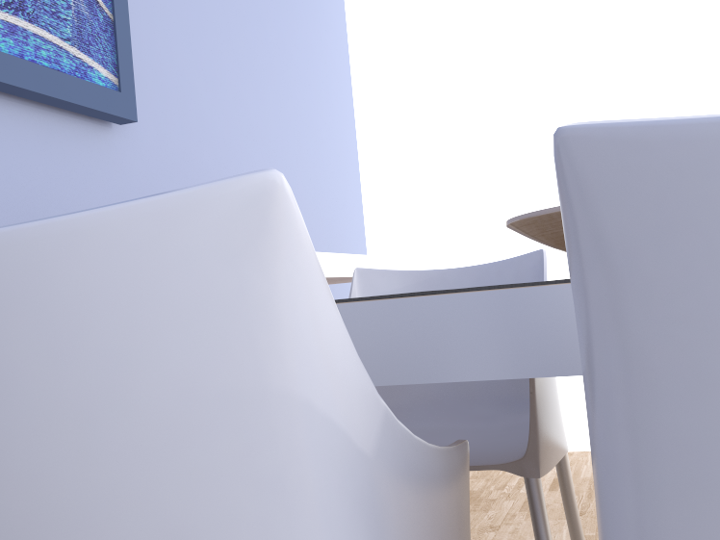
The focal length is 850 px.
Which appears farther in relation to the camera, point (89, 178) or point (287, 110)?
point (287, 110)

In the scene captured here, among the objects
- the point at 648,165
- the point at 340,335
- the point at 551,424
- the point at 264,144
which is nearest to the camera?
the point at 648,165

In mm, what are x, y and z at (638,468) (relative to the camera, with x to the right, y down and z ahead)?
(129, 92, 399)

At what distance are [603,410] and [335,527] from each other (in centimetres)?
16

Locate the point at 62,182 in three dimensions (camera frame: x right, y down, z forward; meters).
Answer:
(-0.66, -0.19, 1.87)

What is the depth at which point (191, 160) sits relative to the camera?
7.98 feet

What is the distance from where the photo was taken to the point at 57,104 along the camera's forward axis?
1823 millimetres

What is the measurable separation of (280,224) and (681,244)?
193mm

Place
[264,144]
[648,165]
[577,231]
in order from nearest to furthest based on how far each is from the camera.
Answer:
[648,165]
[577,231]
[264,144]

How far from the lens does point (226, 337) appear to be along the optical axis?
1.44ft

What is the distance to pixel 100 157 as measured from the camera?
6.63 ft

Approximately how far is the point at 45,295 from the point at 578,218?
0.26 metres

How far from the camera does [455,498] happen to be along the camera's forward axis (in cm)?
70

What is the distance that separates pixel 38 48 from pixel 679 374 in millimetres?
1653

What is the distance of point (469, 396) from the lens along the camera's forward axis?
1878mm

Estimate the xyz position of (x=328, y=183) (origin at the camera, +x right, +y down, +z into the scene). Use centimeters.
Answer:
(-13, -36, 350)

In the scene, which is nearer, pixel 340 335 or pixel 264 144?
pixel 340 335

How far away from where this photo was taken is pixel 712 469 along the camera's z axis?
0.37 metres

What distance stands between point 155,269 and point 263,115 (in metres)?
2.58

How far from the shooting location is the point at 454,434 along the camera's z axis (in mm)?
1805

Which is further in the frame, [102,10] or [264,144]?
[264,144]

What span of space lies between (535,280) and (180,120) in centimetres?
113

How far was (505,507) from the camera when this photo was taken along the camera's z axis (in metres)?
2.79
